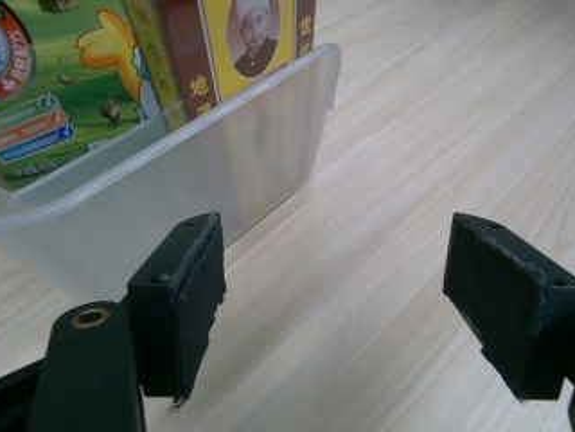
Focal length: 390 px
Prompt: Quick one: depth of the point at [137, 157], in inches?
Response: It's roughly 4.1 in from the lens.

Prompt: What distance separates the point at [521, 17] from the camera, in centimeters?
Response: The point at [521, 17] sits about 31.9 cm away.

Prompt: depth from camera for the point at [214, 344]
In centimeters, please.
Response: Roughly 16.8 cm from the viewpoint.

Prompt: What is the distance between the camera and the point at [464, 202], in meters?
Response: About 0.211 m from the camera.

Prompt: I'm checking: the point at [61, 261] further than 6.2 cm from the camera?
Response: yes

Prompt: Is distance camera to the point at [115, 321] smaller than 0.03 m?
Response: no

